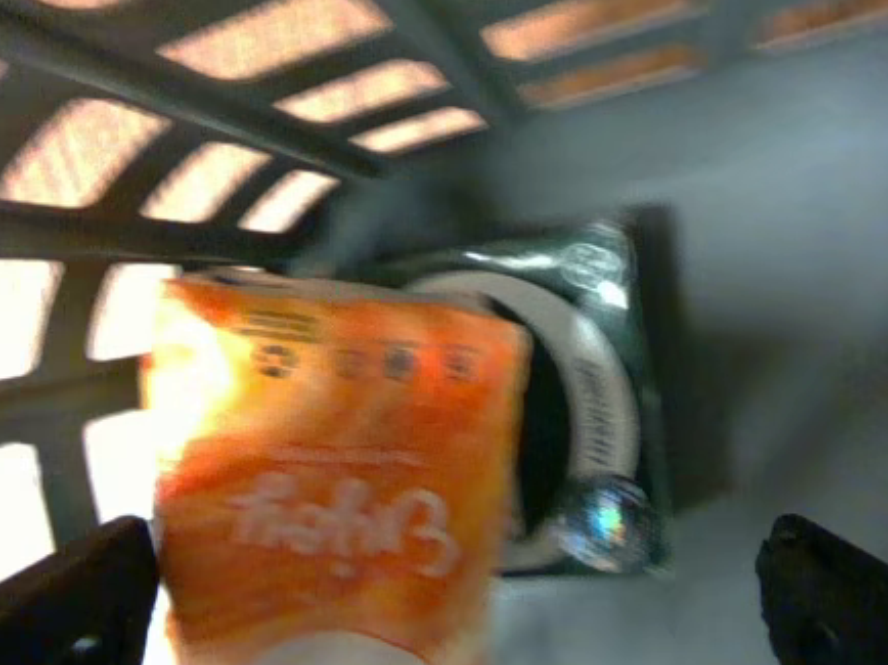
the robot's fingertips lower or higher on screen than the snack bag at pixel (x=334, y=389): lower
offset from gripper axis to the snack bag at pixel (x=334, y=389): 1 in to the left, 1 in up
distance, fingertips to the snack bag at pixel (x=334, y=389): 1 in
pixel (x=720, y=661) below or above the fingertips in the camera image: below
